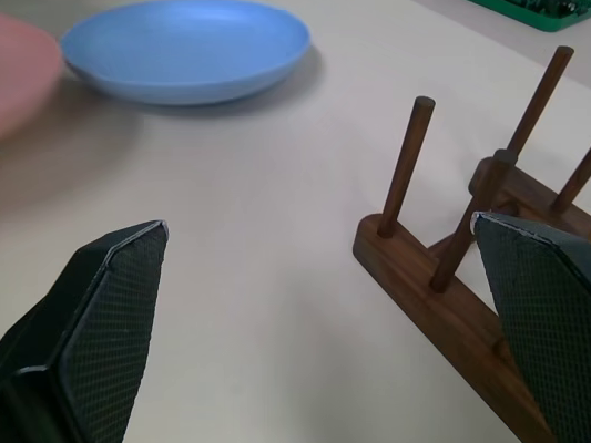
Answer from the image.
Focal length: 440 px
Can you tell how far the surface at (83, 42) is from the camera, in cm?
About 33 cm.

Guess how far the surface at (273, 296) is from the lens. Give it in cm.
About 21 cm.

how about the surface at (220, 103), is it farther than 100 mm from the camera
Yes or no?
Yes.

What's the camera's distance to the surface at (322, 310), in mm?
About 211 mm.

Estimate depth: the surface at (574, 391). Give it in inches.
About 3 in.

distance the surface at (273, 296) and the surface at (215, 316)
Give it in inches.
About 1 in.

